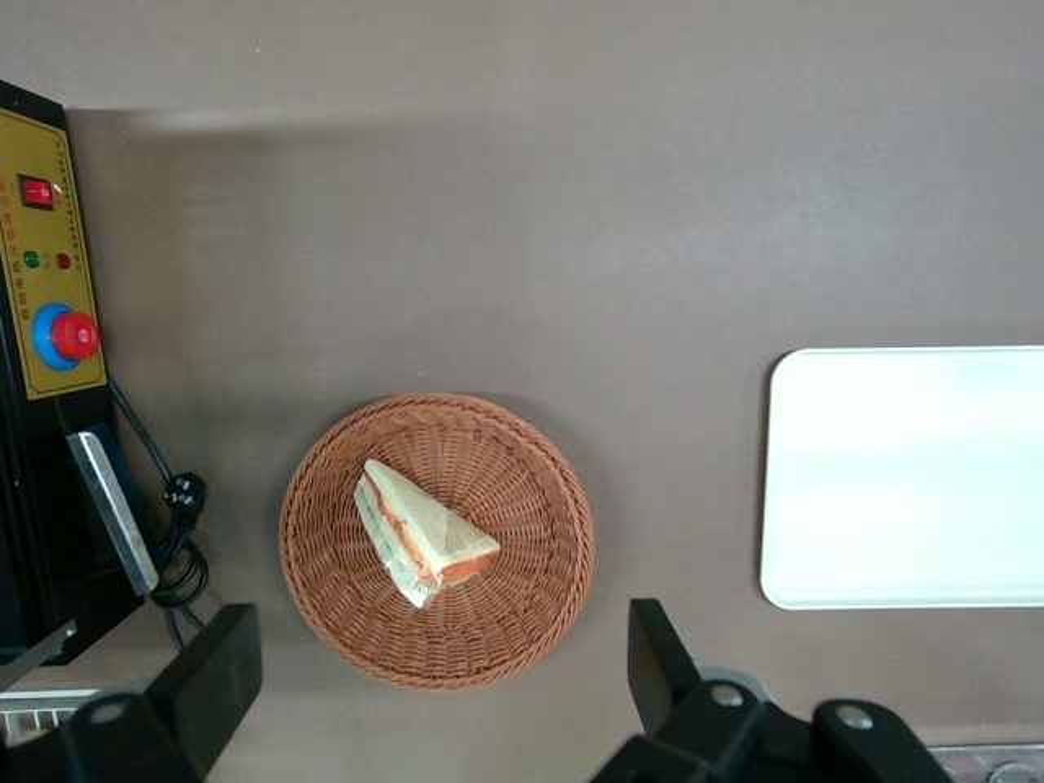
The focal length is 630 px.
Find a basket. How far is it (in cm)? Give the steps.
Pixel: (522, 620)
Edge pixels: (279, 542), (594, 542)
Span in the image = 594 − 279 = 315 px
Actual span ≈ 29.3 cm
Distance = focal length × actual span ÷ span in the image = 630 × 29.3 ÷ 315 = 58.6 cm
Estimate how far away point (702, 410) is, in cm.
61.6
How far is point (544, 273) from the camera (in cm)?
59.7
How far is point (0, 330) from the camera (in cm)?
48.2
